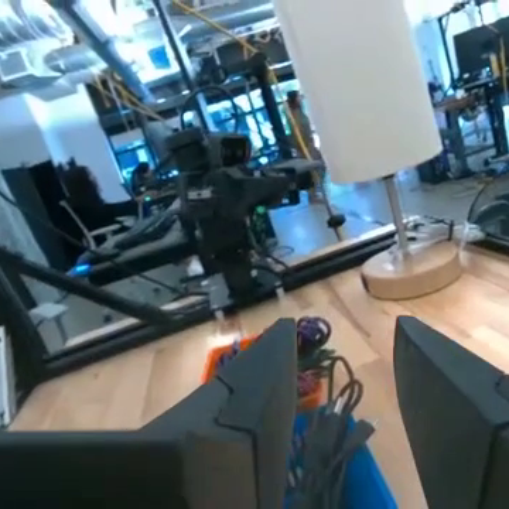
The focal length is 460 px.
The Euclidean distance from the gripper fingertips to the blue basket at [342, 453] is one hundred ninety-three millimetres.
